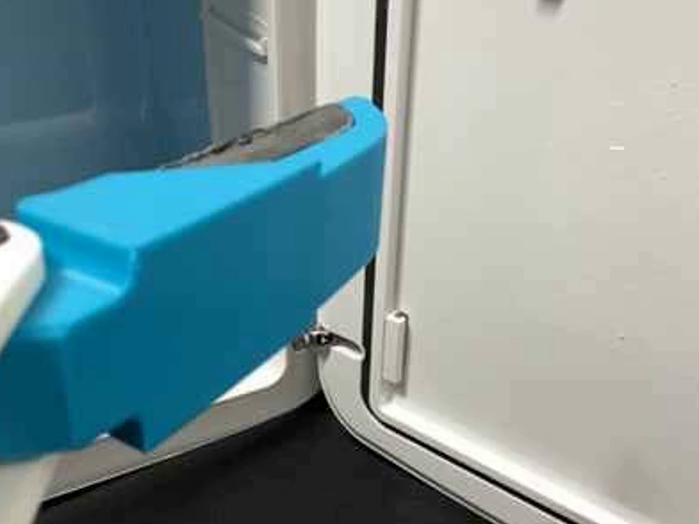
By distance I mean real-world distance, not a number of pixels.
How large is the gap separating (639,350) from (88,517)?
239 mm

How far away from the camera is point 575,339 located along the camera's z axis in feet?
0.921

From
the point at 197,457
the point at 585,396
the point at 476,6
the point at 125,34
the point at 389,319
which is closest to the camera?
the point at 476,6

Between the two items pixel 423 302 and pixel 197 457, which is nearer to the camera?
pixel 423 302

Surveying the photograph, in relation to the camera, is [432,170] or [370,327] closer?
[432,170]

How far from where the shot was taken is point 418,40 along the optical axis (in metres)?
0.271

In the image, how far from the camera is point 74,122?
0.467 metres

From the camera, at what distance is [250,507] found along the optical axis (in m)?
0.347

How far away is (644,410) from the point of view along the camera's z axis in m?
0.275

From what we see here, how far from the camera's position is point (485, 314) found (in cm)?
30.1

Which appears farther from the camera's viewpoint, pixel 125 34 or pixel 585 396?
pixel 125 34

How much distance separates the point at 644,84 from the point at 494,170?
58 millimetres

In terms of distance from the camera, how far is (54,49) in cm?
44.2

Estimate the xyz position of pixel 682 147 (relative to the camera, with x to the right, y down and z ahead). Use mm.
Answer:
(97, -34, 232)

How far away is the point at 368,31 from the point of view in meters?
0.277

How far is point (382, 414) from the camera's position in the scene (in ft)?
1.149

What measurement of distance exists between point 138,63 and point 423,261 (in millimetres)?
248

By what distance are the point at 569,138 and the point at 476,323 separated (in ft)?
0.280

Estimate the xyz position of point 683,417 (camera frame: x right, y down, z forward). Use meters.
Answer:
(0.111, 0.052, 0.267)

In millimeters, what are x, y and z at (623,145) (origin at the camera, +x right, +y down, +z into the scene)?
(84, -36, 243)

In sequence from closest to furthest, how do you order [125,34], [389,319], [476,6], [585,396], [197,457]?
[476,6] < [585,396] < [389,319] < [197,457] < [125,34]

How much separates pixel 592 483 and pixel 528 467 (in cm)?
2.6

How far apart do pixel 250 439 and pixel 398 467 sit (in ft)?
0.240
